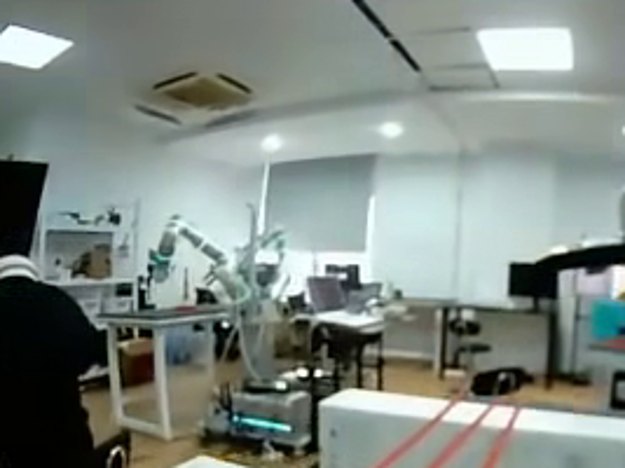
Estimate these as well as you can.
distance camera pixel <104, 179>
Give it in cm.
Seen from the camera, pixel <104, 179> lies at a depth of 484.9 centimetres.
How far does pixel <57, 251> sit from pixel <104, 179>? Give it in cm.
As the crow flies, pixel <104, 179> to pixel <57, 251> is 97.3 centimetres.
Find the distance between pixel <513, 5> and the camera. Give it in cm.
Measured from the camera, pixel <513, 5> is 256.5 centimetres away.
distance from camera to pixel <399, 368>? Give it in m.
In camera coordinates, pixel <399, 368> has a depth of 4.850 metres.
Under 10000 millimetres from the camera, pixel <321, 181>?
Yes.
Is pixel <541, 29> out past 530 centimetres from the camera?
No.
